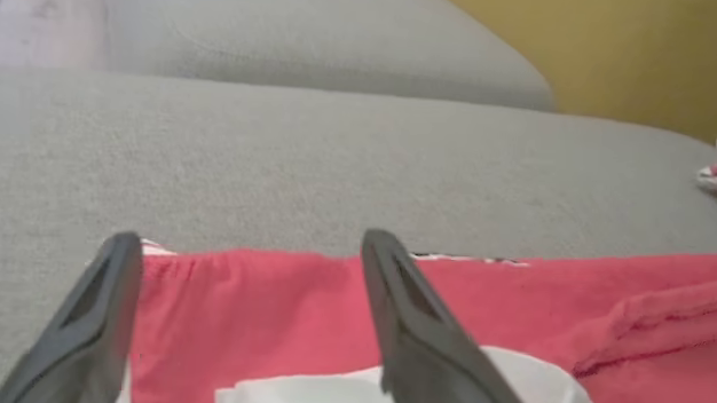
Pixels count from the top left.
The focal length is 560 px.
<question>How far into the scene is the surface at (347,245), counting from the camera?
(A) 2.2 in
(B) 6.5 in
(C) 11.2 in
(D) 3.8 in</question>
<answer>C</answer>
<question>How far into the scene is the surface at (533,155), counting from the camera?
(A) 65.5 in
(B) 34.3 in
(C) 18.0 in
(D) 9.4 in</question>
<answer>C</answer>
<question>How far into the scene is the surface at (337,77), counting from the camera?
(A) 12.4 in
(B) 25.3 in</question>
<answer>B</answer>
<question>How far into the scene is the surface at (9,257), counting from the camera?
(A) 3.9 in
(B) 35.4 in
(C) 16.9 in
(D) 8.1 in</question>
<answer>D</answer>
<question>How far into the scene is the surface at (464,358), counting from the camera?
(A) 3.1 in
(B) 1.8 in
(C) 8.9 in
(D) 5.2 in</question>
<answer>A</answer>
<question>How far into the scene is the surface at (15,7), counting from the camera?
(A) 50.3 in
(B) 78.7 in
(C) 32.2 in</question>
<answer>A</answer>
